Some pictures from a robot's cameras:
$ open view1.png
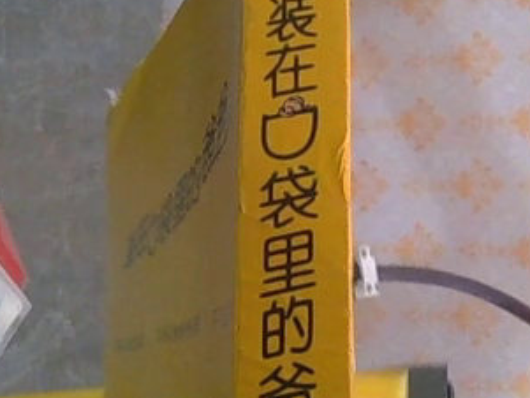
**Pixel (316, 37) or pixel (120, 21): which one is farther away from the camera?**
pixel (120, 21)

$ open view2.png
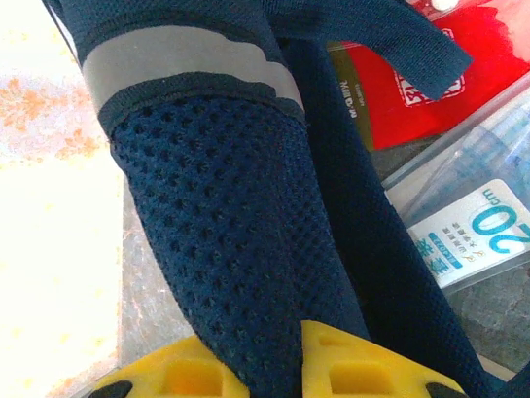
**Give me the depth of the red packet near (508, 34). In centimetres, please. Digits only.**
18.4

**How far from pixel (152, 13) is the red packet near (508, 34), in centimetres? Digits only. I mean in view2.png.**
18.5

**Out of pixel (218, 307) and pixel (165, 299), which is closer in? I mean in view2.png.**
pixel (218, 307)

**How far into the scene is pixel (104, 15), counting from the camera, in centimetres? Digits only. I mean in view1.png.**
65.4

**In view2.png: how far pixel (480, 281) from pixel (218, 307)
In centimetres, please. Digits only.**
23.0

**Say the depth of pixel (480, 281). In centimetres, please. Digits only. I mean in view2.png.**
24.0

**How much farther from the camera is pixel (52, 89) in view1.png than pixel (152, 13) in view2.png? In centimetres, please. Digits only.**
48.5

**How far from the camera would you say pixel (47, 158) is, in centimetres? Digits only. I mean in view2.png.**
46.3

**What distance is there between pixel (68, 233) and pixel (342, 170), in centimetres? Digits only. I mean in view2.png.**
48.0

